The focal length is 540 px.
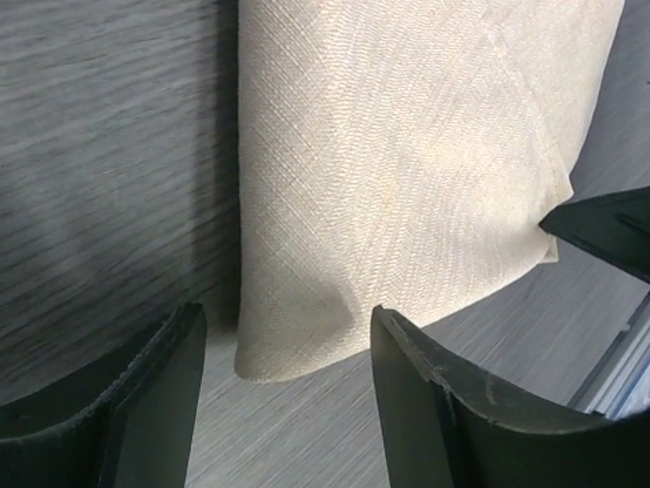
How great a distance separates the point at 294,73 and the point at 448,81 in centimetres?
8.4

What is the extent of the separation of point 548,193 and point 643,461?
0.27 metres

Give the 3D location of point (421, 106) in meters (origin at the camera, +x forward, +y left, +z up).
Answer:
(0.197, -0.034, 0.049)

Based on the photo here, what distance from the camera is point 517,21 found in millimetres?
233

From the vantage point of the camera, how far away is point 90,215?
0.12 m

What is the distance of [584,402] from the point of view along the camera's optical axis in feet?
1.55

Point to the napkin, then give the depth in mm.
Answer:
(406, 127), 191 mm

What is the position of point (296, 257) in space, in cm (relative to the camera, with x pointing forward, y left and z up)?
(15.8, 0.9, -0.4)

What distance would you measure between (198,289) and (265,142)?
0.150ft

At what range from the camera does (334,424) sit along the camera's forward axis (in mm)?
214

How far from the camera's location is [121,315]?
13.6 cm

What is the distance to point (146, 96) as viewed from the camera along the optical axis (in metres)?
0.13

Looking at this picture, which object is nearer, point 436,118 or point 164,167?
point 164,167

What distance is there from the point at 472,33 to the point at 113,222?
0.512 feet

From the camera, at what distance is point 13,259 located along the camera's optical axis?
114 millimetres

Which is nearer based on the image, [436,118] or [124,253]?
[124,253]

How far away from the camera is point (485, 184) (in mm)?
237

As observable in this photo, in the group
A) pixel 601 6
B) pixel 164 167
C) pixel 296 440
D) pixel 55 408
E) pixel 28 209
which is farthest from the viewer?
pixel 601 6
